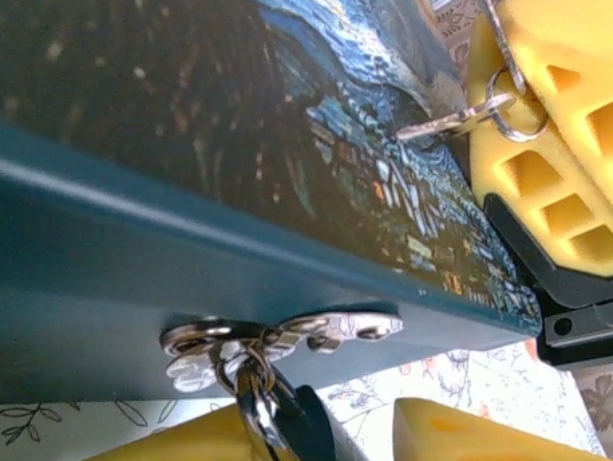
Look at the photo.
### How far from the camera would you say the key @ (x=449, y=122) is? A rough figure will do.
10 cm.

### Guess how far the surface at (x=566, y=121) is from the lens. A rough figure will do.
10 cm.

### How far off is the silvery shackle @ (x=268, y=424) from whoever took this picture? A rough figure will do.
8 cm.

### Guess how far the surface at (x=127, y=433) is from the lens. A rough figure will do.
11 cm.

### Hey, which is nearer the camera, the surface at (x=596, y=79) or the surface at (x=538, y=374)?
The surface at (x=596, y=79).

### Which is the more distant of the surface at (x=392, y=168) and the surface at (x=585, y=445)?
The surface at (x=585, y=445).

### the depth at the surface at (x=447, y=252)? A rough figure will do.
8 cm.

